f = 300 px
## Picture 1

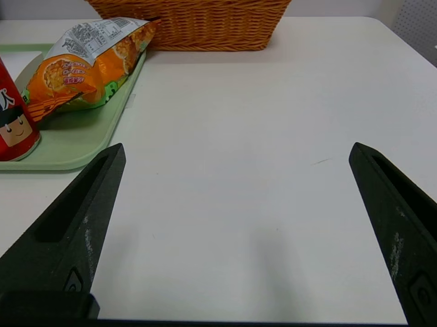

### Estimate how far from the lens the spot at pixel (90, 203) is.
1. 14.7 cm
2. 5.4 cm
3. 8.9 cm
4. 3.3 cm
3

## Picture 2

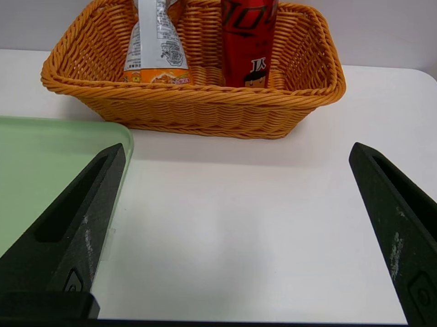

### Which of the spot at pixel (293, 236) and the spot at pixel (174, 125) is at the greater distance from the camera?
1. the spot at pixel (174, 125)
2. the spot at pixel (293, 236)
1

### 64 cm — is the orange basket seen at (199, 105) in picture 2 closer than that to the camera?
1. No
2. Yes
2

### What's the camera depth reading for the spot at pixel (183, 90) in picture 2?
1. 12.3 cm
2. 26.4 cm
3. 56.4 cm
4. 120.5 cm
2

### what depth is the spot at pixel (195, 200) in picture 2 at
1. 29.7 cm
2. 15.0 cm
1

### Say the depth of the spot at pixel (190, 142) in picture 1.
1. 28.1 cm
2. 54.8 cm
1

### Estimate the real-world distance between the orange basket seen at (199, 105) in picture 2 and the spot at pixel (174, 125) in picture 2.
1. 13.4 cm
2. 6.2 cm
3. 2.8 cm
2

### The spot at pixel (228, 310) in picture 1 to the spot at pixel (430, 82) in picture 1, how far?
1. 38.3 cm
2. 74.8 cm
1

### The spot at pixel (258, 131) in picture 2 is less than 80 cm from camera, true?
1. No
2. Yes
2

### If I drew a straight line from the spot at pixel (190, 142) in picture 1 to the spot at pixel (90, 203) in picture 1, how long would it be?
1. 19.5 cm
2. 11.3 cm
1

